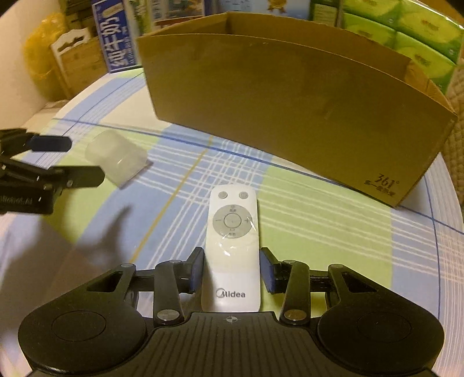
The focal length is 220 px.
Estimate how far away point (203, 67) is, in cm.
18.1
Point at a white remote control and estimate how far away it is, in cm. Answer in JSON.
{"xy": [231, 288], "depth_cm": 12.3}
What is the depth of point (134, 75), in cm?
40.5
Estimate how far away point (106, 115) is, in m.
0.308
